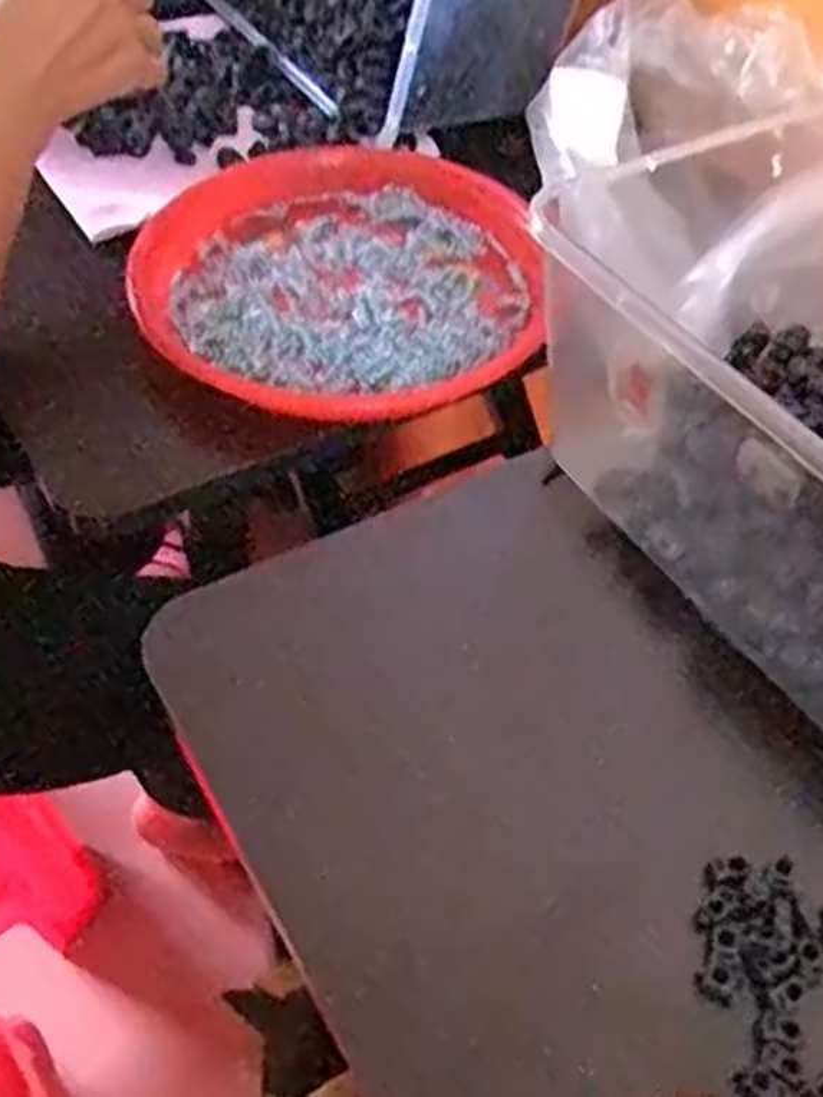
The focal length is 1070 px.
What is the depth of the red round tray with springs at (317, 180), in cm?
63.4
